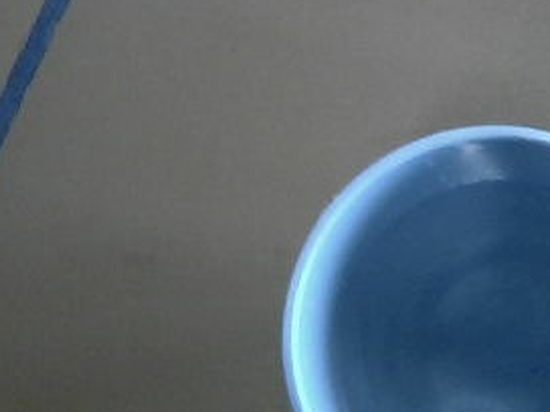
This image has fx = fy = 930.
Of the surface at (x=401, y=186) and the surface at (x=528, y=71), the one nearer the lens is the surface at (x=401, y=186).
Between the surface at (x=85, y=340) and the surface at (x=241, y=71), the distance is 9.9 cm.
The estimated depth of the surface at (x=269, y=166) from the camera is 30.6 cm.
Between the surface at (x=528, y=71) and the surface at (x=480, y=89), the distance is 1.6 cm.
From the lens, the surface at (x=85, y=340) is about 31.2 cm away.
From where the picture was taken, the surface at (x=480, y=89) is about 29.1 cm away.
